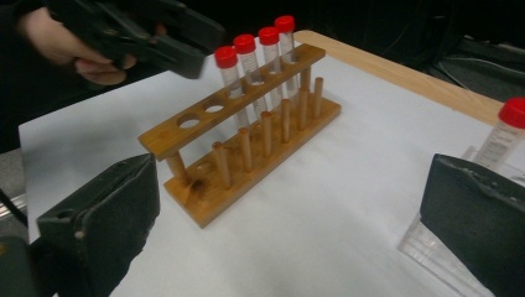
Q1. Is the red screw cap at pixel (224, 53) narrow enough for the robot's fingers, which open to 3.9cm?
A1. yes

Q2. In the image, to move the wooden stand at pixel (207, 186) to the red screw cap at pixel (224, 53), is the direction down or up?
A2. up

